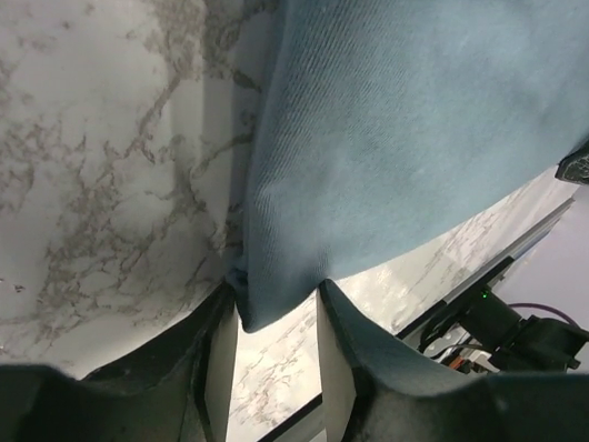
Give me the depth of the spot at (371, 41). roughly 3.9 in
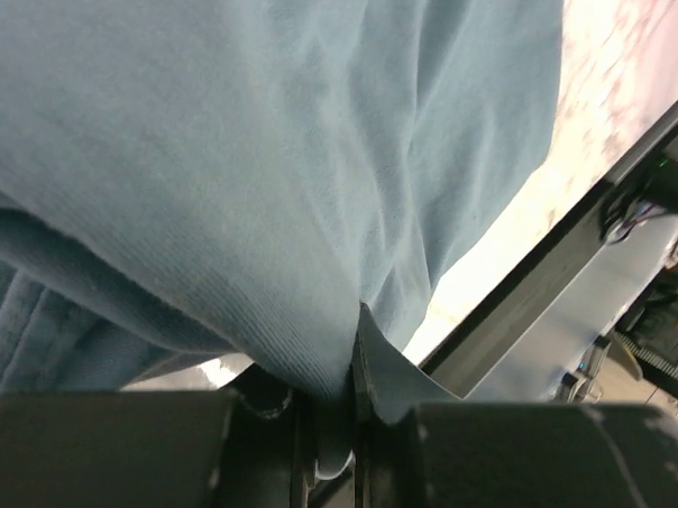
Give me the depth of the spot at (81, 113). roughly 3.1 in
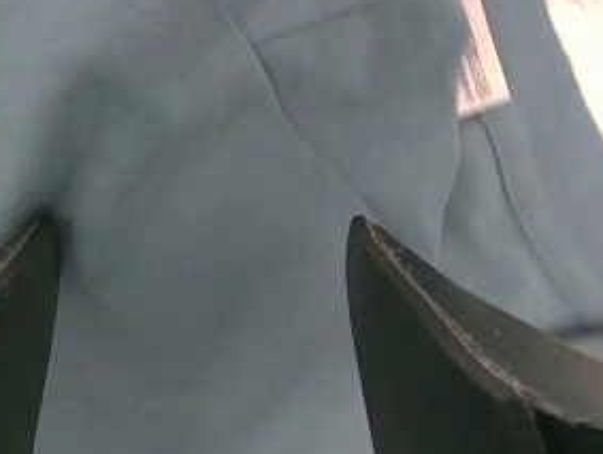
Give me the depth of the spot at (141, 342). roughly 6.3 in
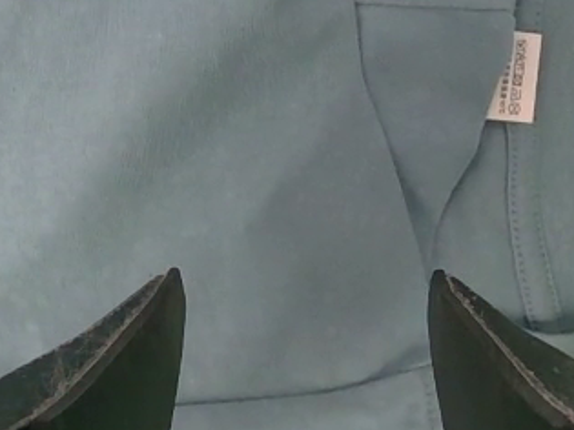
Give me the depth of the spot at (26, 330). roughly 7.8 in
